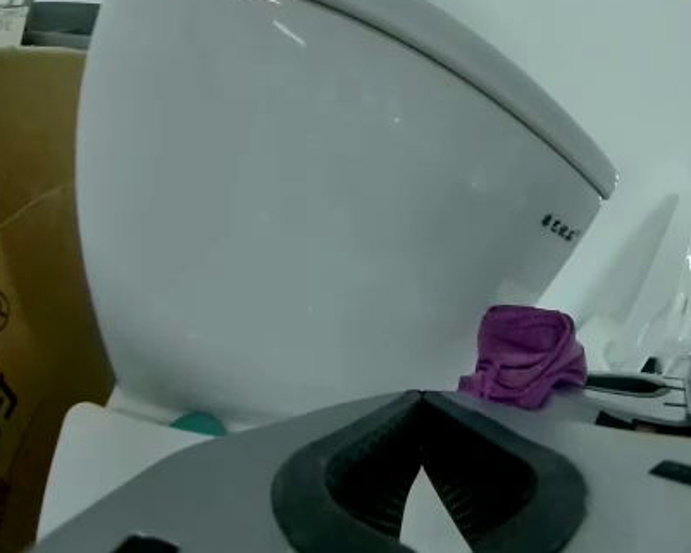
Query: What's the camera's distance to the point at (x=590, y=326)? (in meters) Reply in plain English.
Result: From the viewpoint of this photo, the point at (x=590, y=326) is 0.493 meters away.
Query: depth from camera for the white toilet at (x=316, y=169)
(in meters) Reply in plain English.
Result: From the viewpoint of this photo, the white toilet at (x=316, y=169) is 0.122 meters away.
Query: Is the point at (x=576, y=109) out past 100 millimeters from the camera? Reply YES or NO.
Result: YES.
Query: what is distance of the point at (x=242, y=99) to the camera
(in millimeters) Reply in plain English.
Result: The depth of the point at (x=242, y=99) is 103 millimeters.
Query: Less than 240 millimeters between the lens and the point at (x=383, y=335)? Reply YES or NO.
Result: YES.
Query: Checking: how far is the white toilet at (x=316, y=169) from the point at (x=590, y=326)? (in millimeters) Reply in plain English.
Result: Going straight from the white toilet at (x=316, y=169) to the point at (x=590, y=326) covers 778 millimeters.
